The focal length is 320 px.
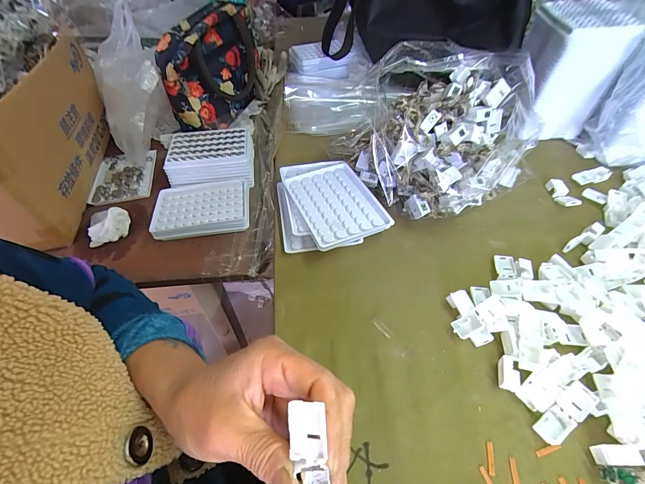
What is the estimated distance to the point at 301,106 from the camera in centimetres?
58.8

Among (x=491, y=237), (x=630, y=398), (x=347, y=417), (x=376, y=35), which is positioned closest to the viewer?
(x=347, y=417)

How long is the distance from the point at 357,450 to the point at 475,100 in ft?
1.250

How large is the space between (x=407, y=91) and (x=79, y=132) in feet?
1.655

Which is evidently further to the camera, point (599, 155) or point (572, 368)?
point (599, 155)

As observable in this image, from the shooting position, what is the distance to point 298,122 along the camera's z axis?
551mm

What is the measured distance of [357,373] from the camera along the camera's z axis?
289mm

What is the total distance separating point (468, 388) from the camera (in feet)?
0.911

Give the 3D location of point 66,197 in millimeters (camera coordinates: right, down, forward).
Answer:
(-354, -61, 445)

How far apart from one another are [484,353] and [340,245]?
0.590ft

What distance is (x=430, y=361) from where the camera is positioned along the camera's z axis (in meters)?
0.295

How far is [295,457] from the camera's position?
163 mm

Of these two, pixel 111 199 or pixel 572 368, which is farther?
pixel 111 199

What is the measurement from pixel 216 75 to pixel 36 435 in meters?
0.553

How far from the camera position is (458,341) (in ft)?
1.005

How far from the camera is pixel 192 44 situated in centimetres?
50.4

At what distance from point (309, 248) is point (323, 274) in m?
0.039

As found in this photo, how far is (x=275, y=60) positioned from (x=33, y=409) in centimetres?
71.0

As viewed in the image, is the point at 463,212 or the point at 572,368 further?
the point at 463,212

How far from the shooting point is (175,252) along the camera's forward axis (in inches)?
17.28

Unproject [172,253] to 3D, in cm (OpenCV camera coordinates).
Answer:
(-20.4, 1.6, 43.7)

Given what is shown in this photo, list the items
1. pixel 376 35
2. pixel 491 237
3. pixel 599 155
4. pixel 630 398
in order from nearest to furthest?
pixel 630 398, pixel 491 237, pixel 599 155, pixel 376 35

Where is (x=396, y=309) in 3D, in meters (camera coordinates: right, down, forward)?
(0.076, 0.069, 0.329)
